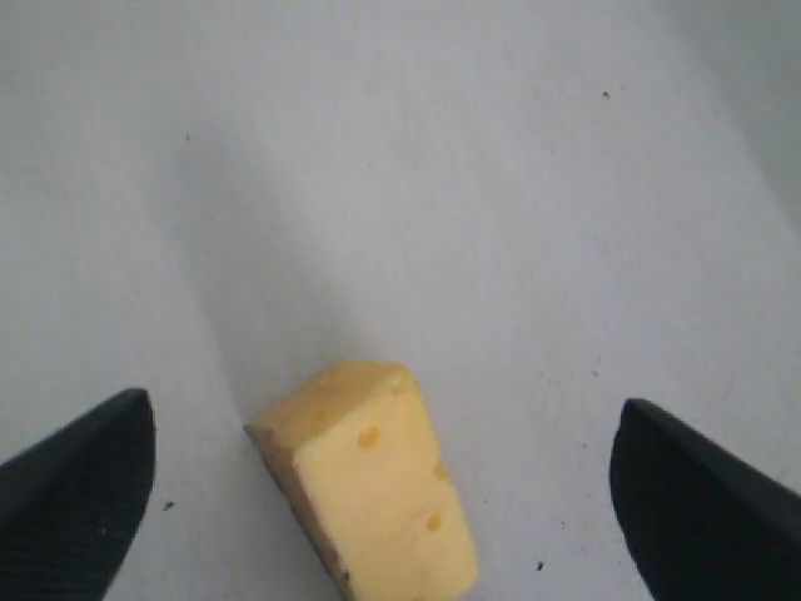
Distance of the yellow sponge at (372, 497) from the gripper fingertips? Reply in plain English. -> Approximately 0.018 meters.
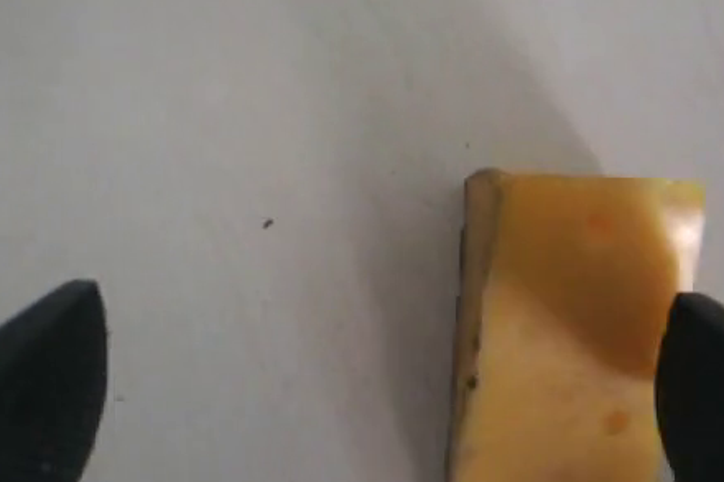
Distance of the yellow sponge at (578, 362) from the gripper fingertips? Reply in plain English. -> Approximately 0.029 meters.
